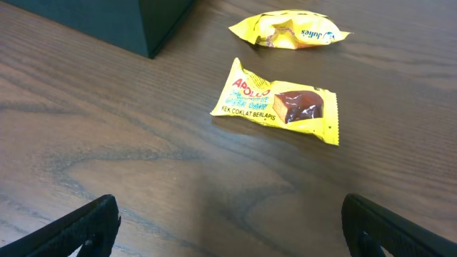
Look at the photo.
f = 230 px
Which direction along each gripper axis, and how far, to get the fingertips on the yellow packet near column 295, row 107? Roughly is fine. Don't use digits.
Right by two inches / up by zero inches / forward by four inches.
